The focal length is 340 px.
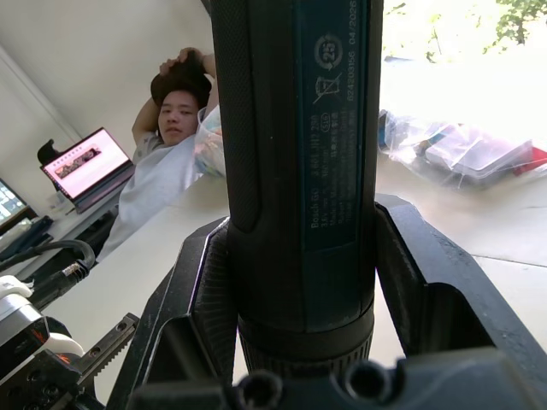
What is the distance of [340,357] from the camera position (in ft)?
0.27

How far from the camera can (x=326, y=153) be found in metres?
0.06

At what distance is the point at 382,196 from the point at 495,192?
22.4 cm

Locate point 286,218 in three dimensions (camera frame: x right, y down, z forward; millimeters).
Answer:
(3, 3, 67)

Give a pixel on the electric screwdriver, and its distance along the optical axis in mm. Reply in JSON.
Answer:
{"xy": [294, 172], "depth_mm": 63}

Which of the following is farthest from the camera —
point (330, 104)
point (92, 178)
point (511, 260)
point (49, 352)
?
point (92, 178)

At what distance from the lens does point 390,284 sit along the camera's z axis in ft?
0.24

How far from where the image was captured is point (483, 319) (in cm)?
5.3

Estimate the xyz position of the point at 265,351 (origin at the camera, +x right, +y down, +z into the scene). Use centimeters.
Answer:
(-0.2, 3.8, 8.4)

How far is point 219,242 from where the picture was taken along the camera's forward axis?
79mm

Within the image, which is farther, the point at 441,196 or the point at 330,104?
the point at 441,196

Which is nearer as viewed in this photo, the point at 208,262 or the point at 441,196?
the point at 208,262

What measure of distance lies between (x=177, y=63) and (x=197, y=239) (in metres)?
1.01

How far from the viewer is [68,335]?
0.635 ft

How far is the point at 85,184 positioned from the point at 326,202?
155.6cm

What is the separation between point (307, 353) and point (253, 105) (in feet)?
0.19

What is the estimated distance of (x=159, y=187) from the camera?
2.841 ft

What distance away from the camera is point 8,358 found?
0.16 m
